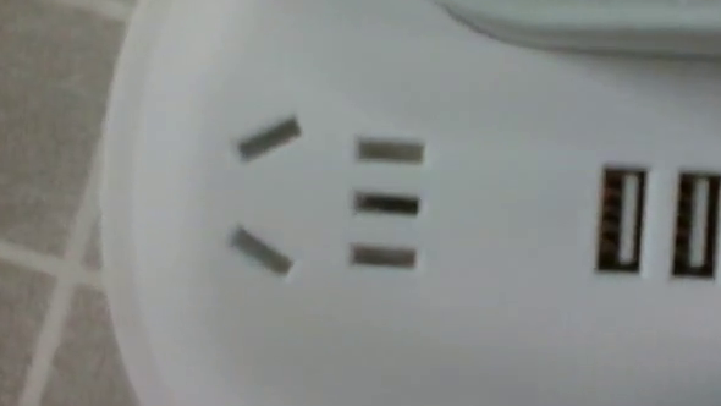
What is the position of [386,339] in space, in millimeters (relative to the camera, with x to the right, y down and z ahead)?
(3, 16, 132)

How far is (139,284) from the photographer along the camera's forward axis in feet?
0.453

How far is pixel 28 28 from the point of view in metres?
0.159

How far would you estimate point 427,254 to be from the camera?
13.1cm

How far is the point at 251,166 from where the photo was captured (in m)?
0.133

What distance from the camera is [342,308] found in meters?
0.133

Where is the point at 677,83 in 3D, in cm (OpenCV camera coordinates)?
(3.7, -1.4, 12.6)

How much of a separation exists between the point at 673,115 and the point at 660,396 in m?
0.033

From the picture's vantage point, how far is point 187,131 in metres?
0.135

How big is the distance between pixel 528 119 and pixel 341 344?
3.5 cm

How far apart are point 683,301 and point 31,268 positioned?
0.091m

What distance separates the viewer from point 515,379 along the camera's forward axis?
131 millimetres

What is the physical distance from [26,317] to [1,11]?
0.043 m

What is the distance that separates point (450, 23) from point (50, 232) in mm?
68

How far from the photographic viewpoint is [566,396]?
0.130 metres

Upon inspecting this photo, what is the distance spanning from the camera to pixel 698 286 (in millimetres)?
128

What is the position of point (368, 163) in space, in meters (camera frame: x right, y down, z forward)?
(0.001, -0.005, 0.131)
